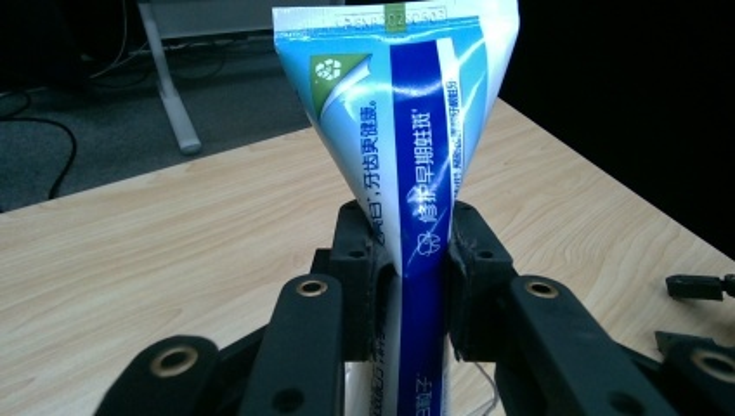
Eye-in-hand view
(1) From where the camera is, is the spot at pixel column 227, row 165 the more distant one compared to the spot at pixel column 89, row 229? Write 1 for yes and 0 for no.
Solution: 1
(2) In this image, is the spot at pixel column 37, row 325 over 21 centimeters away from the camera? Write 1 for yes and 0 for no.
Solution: 1
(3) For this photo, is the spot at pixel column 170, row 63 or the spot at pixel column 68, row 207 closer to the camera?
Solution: spot at pixel column 68, row 207
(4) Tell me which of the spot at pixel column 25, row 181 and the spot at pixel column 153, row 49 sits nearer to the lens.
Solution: spot at pixel column 25, row 181
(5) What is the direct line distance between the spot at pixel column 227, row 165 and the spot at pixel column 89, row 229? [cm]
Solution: 14.3
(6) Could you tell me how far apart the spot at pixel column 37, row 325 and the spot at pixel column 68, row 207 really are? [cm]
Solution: 12.2
